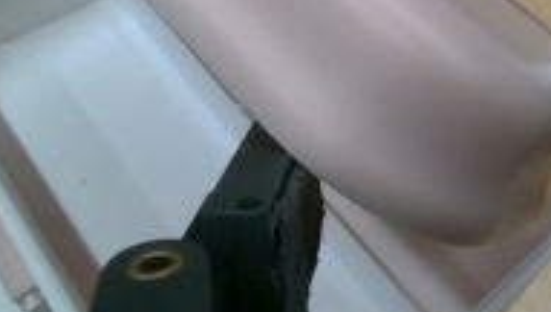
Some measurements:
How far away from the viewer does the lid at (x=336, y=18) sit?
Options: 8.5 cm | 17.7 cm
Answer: 8.5 cm
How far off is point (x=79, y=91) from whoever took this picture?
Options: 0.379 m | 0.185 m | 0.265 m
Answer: 0.265 m
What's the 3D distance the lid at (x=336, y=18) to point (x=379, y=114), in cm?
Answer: 1.4 cm
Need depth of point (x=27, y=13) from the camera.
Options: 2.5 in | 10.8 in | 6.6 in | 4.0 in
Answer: 10.8 in
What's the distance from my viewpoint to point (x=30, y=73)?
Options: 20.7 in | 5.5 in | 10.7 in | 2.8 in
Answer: 10.7 in
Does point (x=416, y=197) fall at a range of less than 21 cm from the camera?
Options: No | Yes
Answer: Yes
